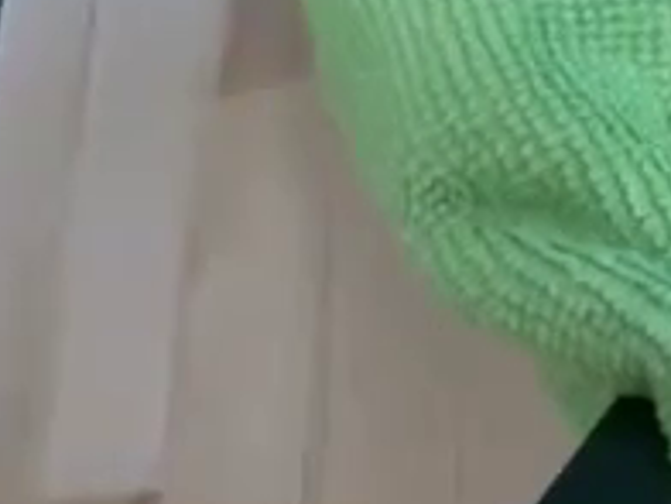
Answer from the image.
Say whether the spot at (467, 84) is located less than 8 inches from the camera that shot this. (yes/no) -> Yes.
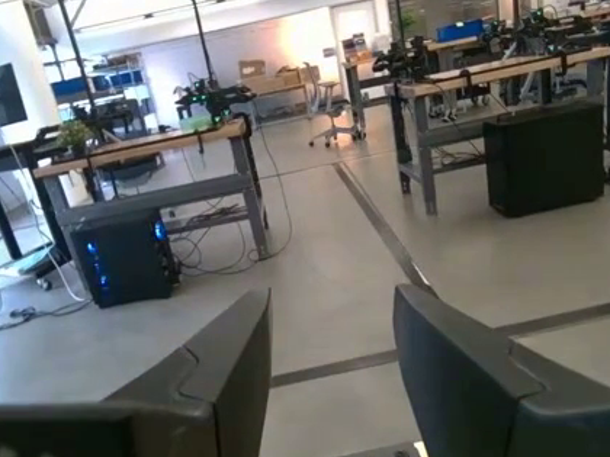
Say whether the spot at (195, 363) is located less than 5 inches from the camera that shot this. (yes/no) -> Yes.
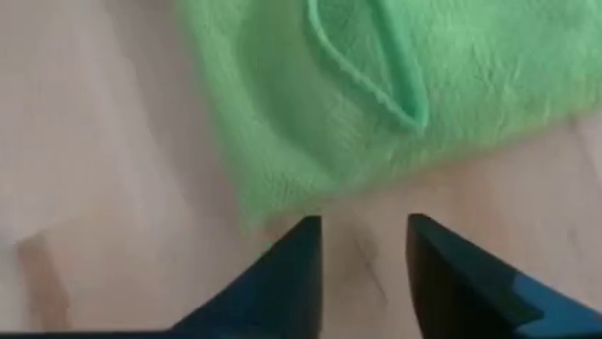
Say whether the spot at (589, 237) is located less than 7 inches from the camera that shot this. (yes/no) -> Yes.
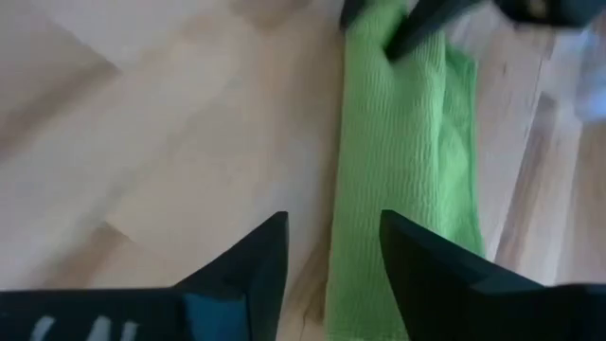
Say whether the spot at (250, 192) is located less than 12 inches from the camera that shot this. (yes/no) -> Yes.
